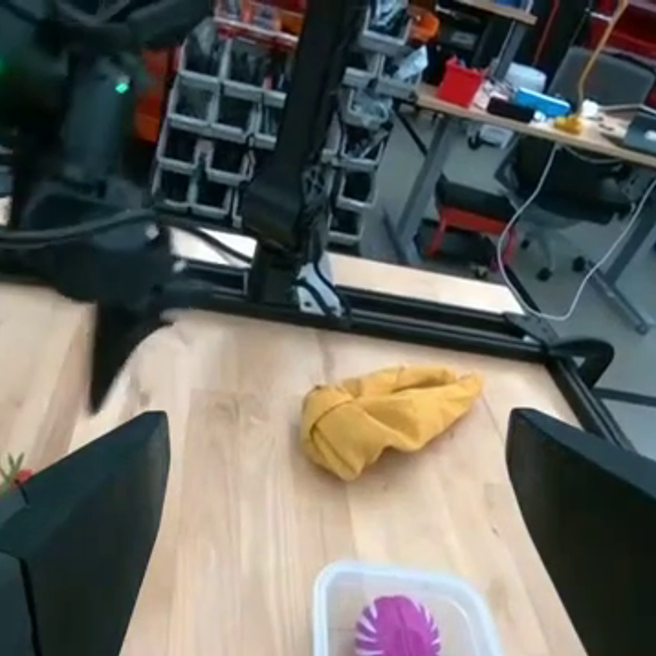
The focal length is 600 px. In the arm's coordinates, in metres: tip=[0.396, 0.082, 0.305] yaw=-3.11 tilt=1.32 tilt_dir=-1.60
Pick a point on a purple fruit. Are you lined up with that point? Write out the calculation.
Purple fruit: pixel (396, 629)
Going straight down, the gripper lands: below the image
Gap right in the image ≈ 0.123 m
Gap up in the image ≈ 0.117 m
Image right, in the arm's axes = (cos(yaw), sin(yaw)) = (cos(-3.11), sin(-3.11)) = (-1.000, -0.032)
Image up, in the arm's axes = (-sin(yaw), cos(yaw)) = (0.032, -1.000)
Move = gap right * image right + gap up * image up = 0.123 * (-1.000, -0.032) + 0.117 * (0.032, -1.000) = (-0.119, -0.121) m
Target = tip + move = (0.396, 0.082) + (-0.119, -0.121) = (0.277, -0.039) m
Distance to move = sqrt((-0.119)^2 + (-0.121)^2) = 0.170 m
Lined up (within 0.02 m)? 0.170 >= 0.02, so no
